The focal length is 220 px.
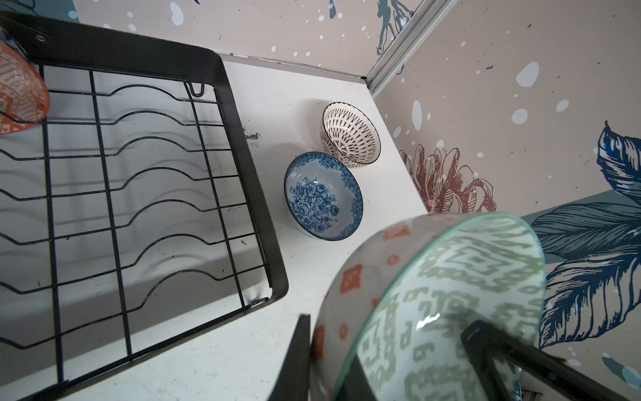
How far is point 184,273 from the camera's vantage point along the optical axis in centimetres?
23.3

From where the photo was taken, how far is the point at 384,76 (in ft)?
1.94

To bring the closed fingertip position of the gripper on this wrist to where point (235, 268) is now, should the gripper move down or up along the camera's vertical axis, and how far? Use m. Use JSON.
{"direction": "down", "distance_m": 0.027}

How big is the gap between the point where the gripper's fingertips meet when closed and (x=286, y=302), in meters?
0.20

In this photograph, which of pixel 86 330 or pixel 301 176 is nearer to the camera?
pixel 86 330

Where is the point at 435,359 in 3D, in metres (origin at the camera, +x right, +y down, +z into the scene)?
(0.065, 0.085, 0.125)

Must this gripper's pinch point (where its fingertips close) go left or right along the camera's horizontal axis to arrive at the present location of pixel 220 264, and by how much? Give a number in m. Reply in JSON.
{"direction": "left", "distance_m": 0.110}

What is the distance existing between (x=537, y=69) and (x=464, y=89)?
0.11 meters

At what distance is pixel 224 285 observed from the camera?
24.7cm

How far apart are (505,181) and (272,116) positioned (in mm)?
444

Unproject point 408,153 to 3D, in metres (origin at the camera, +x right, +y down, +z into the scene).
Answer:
(0.231, -0.102, 0.582)

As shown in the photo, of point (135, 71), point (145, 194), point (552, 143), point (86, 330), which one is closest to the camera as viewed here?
point (86, 330)

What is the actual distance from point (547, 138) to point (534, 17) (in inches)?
7.12

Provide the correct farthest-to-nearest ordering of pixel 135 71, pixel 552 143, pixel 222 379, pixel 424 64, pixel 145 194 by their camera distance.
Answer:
pixel 424 64 → pixel 552 143 → pixel 135 71 → pixel 145 194 → pixel 222 379

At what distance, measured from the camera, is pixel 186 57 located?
0.896 ft

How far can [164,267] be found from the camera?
8.90 inches

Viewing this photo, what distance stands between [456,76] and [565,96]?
17.5 centimetres

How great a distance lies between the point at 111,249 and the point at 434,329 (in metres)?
0.27

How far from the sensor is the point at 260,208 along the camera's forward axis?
245 millimetres

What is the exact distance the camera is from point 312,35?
0.45 metres

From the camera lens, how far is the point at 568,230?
368 mm

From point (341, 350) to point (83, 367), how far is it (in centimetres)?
23.9

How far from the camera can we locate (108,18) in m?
0.31

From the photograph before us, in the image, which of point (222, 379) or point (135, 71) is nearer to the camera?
point (222, 379)

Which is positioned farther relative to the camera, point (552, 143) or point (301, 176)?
point (552, 143)

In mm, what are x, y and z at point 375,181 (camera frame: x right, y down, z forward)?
(109, -26, 441)

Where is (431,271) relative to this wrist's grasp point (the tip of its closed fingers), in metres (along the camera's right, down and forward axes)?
(0.062, -0.012, 0.029)
